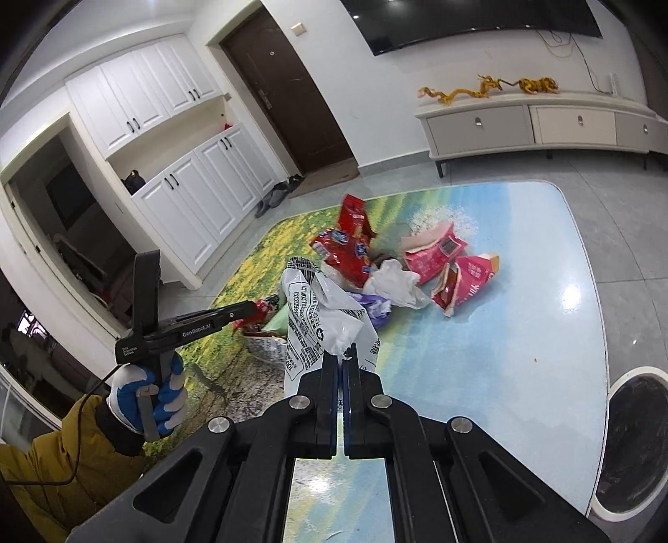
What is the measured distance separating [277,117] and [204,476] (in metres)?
2.98

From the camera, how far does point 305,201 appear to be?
6.812 ft

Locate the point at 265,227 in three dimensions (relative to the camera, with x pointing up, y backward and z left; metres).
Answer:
(0.484, -2.083, 0.620)

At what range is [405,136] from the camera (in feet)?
4.93

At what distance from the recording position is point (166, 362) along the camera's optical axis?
0.744ft

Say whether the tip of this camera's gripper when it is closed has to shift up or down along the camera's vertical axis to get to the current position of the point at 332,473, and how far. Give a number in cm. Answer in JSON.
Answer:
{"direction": "down", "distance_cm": 11.2}

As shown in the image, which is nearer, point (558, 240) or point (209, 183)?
point (558, 240)

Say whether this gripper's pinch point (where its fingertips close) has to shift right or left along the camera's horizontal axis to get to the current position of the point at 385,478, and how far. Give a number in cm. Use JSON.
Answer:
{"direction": "right", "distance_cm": 3.2}

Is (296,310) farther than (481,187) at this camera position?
No

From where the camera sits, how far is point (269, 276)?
1.397 ft

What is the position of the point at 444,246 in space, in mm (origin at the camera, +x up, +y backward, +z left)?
(40, -250, -109)

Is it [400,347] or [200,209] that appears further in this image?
[200,209]

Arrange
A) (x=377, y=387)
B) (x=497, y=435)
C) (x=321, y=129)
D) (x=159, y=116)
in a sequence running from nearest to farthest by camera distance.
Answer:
(x=377, y=387), (x=497, y=435), (x=159, y=116), (x=321, y=129)

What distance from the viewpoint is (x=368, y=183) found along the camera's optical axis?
1.74m

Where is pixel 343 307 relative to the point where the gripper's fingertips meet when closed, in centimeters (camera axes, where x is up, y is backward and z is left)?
(2.5, -0.2, -0.1)

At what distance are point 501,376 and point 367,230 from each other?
19.2 cm

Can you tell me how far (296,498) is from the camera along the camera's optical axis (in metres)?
0.16

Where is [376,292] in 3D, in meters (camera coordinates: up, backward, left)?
(-0.007, -0.241, -0.035)

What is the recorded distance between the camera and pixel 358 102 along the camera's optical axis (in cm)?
141.9

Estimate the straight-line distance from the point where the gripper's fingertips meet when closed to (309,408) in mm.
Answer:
54

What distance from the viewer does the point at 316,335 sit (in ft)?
0.41

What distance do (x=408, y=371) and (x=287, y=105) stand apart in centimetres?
279.8

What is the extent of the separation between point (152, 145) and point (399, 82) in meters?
2.07

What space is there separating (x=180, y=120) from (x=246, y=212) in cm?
120.8

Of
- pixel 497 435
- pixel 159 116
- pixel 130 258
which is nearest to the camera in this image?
pixel 497 435

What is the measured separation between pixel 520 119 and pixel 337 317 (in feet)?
4.86

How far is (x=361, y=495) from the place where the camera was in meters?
0.14
